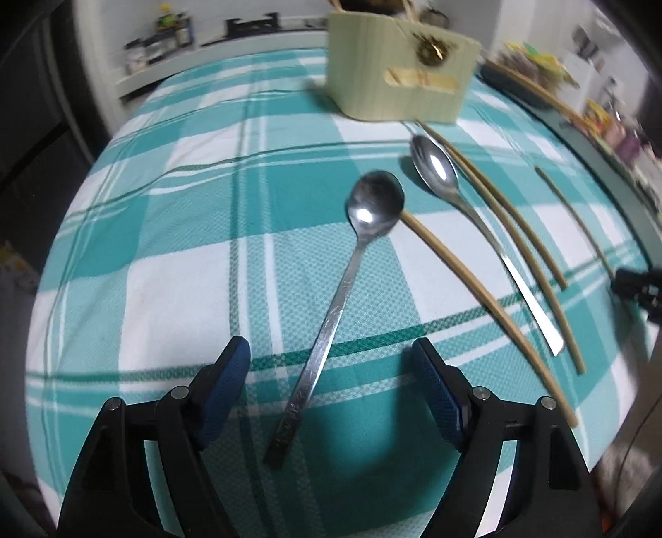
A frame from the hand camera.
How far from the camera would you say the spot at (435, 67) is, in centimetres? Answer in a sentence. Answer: In camera coordinates, the spot at (435, 67) has a depth of 18.2 centimetres.
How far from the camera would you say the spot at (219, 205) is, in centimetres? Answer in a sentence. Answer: In camera coordinates, the spot at (219, 205) has a depth of 16.6 centimetres.
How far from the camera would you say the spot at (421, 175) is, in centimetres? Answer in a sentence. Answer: In camera coordinates, the spot at (421, 175) has a depth of 17.8 centimetres.
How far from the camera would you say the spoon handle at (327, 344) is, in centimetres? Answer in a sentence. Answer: In camera coordinates, the spoon handle at (327, 344) has a depth of 12.1 centimetres.
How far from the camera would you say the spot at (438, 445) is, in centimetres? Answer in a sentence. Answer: In camera coordinates, the spot at (438, 445) has a depth of 9.3 centimetres.
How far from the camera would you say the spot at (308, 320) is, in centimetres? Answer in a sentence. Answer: In camera coordinates, the spot at (308, 320) has a depth of 12.7 centimetres.
